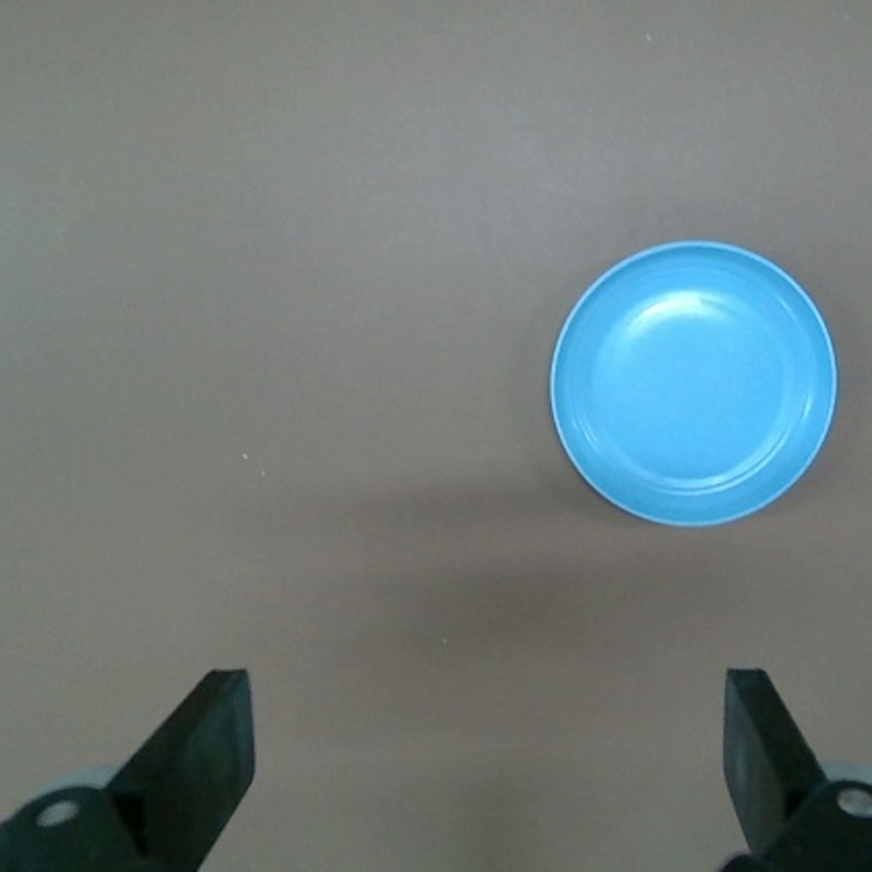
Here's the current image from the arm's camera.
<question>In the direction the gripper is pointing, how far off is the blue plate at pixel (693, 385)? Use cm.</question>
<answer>40.9</answer>
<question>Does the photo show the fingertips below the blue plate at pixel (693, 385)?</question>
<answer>yes</answer>
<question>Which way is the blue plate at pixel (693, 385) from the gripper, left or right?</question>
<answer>right</answer>
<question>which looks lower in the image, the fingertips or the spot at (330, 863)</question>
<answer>the spot at (330, 863)</answer>
